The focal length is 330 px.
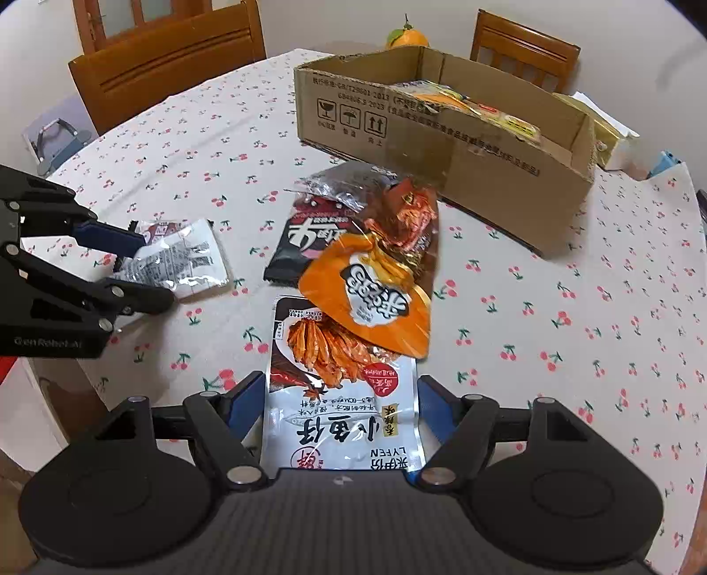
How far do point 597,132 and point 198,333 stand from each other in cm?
52.3

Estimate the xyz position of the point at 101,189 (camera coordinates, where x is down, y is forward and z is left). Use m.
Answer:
(-0.118, 0.260, 0.251)

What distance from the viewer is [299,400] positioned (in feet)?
0.458

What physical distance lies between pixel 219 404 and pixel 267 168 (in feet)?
0.752

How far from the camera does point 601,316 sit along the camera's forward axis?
0.192 meters

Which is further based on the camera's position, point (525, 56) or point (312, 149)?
point (525, 56)

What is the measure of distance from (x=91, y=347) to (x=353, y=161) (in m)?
0.221

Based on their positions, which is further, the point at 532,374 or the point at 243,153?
the point at 243,153

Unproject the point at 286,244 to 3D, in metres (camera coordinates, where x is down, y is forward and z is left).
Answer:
(-0.035, 0.195, 0.033)

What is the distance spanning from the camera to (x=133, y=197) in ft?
0.820

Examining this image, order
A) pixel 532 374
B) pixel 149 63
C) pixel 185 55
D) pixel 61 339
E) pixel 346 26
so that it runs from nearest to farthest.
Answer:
pixel 61 339 < pixel 532 374 < pixel 149 63 < pixel 185 55 < pixel 346 26

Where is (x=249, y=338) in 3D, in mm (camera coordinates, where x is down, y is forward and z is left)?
(19, 177, 51)

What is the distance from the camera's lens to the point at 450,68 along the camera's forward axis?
347 mm

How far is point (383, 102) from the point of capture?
210 millimetres

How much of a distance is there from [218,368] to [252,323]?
3.3cm

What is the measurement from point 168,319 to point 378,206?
14.9cm

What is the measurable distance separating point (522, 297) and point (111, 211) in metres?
0.345

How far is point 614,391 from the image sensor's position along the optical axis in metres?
0.158

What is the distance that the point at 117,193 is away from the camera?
0.255 meters

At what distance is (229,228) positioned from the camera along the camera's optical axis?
0.738 ft

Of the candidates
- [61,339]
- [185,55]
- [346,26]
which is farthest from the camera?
[346,26]

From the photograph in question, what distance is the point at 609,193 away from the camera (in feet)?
0.954

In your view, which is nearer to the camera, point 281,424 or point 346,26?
point 281,424
